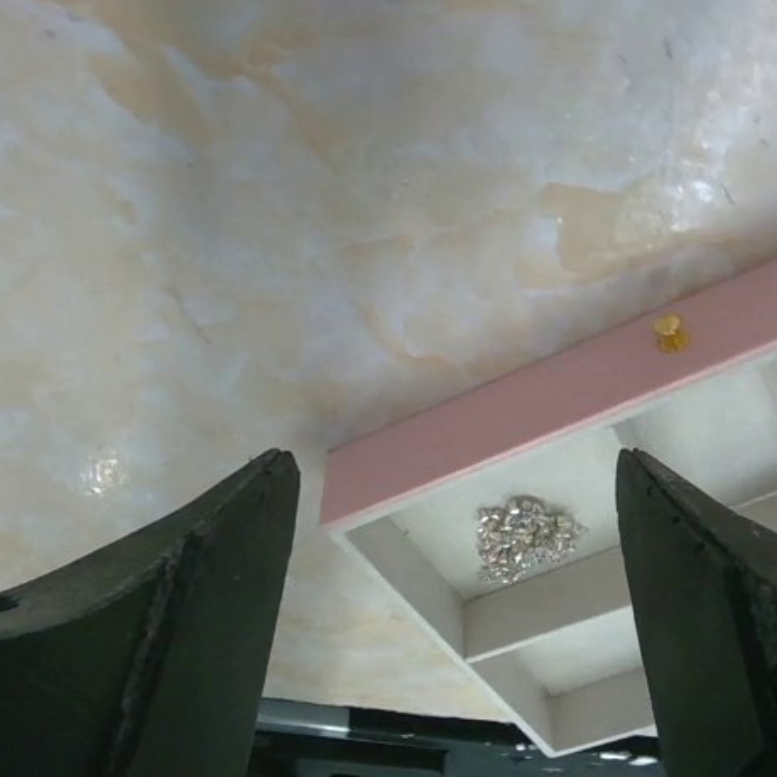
To be level with the pink-fronted white compartment tray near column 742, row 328, the gripper must still advance 4.5 cm.
The side of the gripper that the pink-fronted white compartment tray is on is the right.
